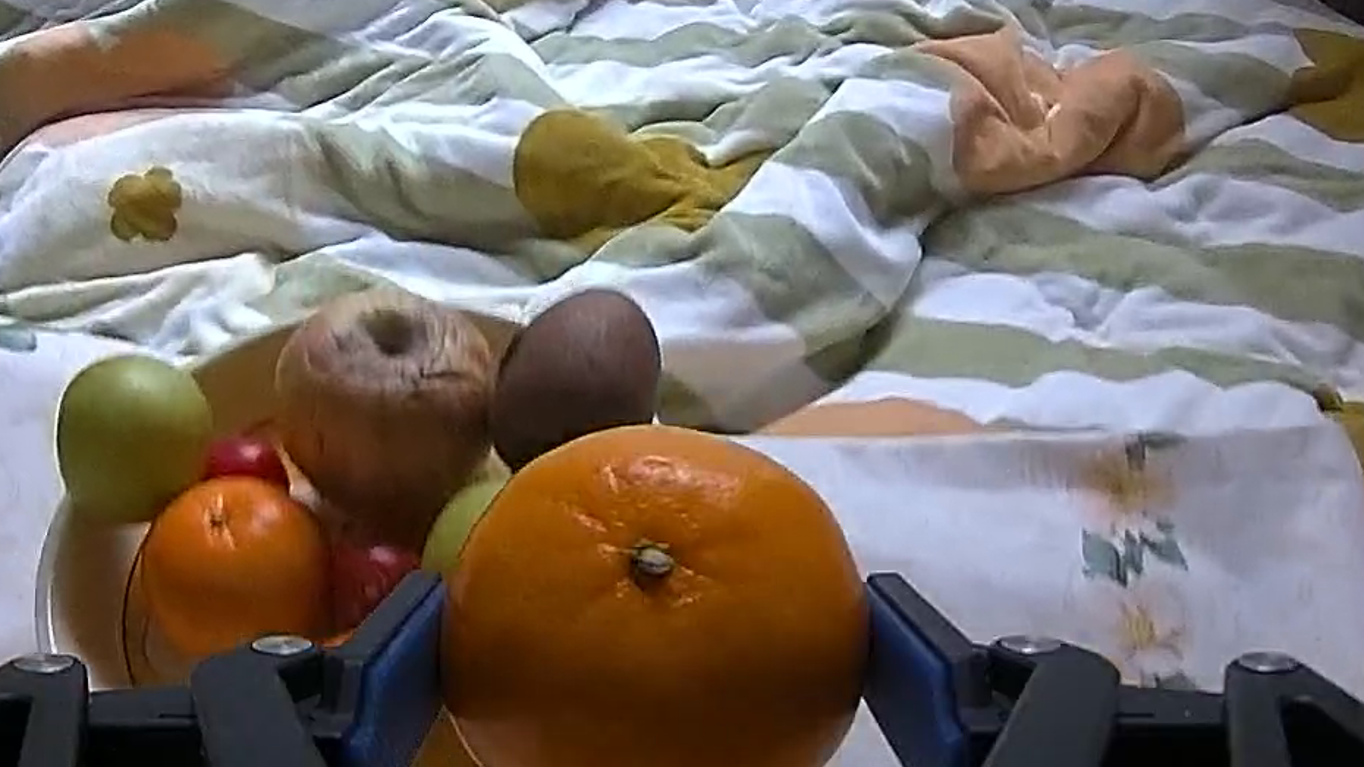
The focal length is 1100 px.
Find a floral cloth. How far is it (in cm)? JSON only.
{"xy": [1221, 518], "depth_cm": 31.6}
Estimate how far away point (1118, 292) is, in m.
0.684
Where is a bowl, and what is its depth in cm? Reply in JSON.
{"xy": [84, 606], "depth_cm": 29.1}
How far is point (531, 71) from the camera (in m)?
0.826
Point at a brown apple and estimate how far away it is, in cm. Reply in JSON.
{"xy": [385, 412], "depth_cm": 29.6}
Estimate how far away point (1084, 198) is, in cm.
75.2
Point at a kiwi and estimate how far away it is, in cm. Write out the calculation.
Location: (578, 361)
Edge pixels: (492, 401), (658, 341)
Size in the image = √((658 − 492)² + (401 − 341)²) = 177 px
Actual size ≈ 4.9 cm
Depth = focal length × actual size / size in the image = 1100 × 4.9 / 177 = 30.5 cm
